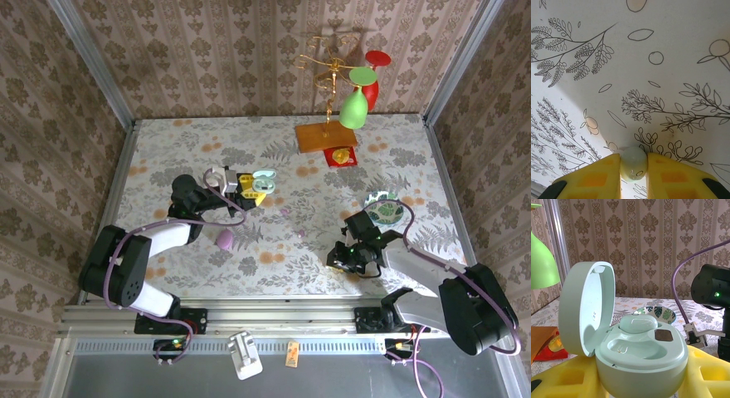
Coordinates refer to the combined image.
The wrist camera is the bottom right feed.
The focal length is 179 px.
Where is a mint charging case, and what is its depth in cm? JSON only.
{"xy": [640, 354], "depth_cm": 7.1}
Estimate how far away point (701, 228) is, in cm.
65.9
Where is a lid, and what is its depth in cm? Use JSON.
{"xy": [585, 308], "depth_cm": 8.5}
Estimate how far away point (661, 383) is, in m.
0.061
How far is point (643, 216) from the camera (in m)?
0.682
